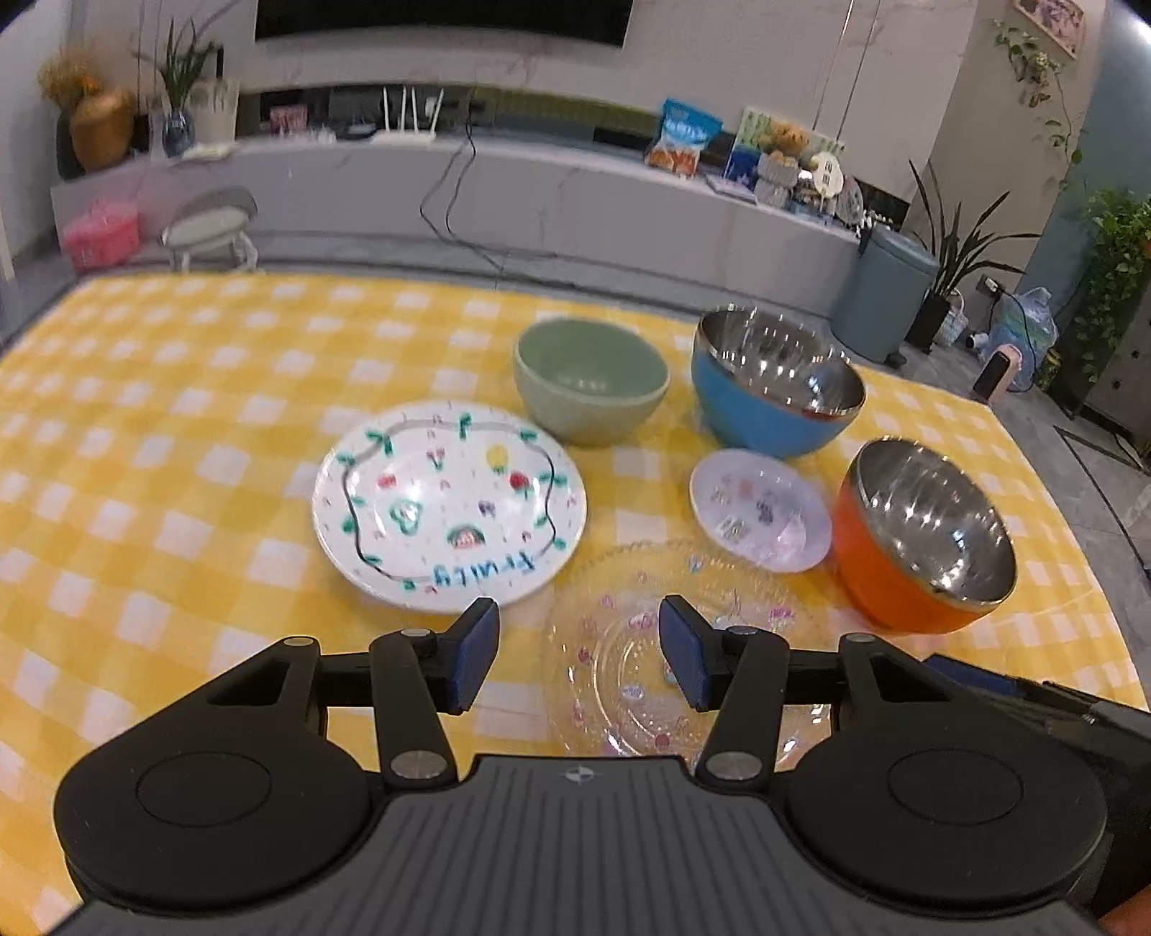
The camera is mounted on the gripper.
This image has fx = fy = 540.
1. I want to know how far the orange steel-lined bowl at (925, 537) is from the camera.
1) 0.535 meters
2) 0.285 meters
2)
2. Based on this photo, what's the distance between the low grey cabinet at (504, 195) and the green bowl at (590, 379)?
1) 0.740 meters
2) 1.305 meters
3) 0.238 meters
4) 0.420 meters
2)
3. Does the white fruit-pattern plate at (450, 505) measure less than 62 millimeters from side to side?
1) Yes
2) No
2)
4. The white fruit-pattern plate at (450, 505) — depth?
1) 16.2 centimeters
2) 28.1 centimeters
2)
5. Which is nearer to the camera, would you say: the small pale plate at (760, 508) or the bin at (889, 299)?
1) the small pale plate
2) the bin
1)
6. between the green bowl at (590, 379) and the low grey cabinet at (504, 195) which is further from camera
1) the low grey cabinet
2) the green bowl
1)
